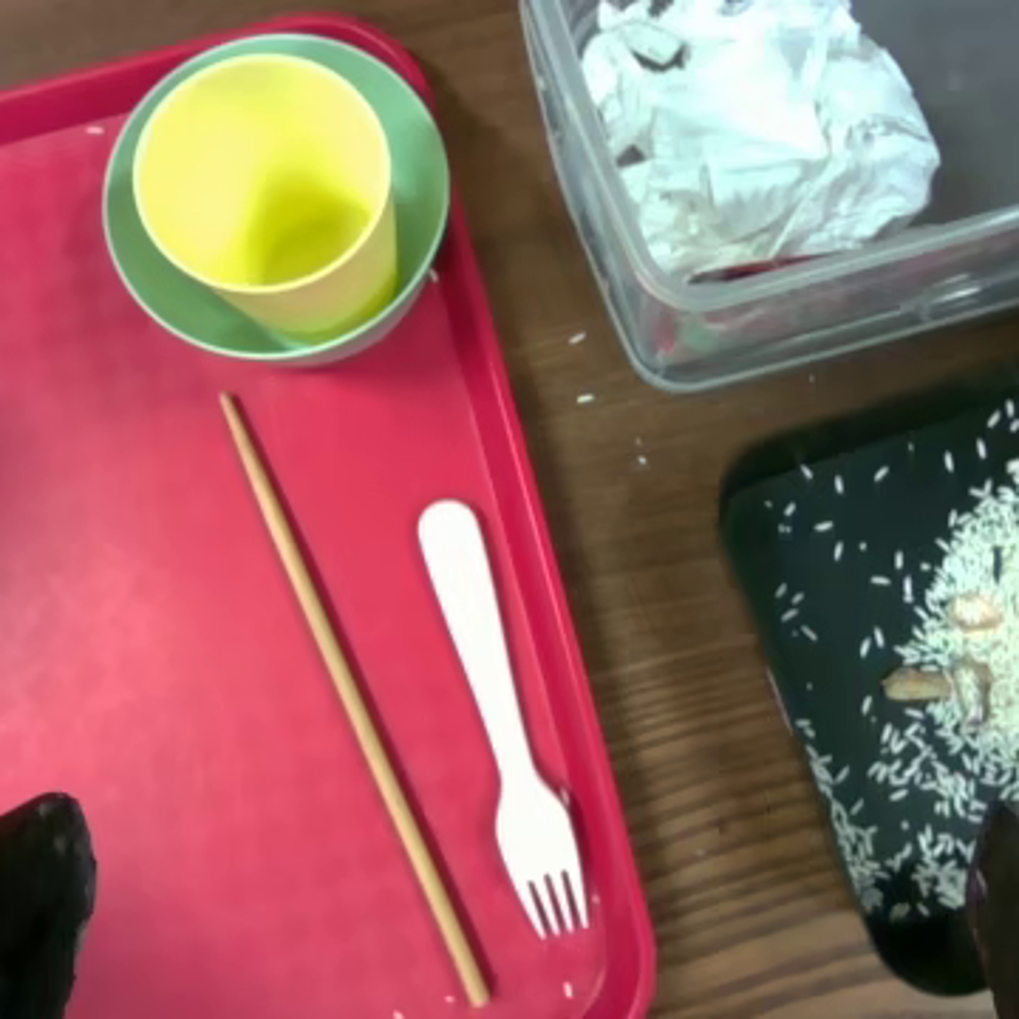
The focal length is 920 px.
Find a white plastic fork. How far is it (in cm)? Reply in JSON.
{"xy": [542, 853], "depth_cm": 32.0}
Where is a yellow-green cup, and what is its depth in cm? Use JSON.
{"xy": [264, 168], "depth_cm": 30.7}
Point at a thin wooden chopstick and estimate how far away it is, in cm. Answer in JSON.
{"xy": [440, 904], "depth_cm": 32.0}
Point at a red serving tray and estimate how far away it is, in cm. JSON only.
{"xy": [12, 626], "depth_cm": 34.1}
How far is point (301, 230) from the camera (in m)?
0.338
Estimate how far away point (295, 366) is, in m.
0.352
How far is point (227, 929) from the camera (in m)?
0.324
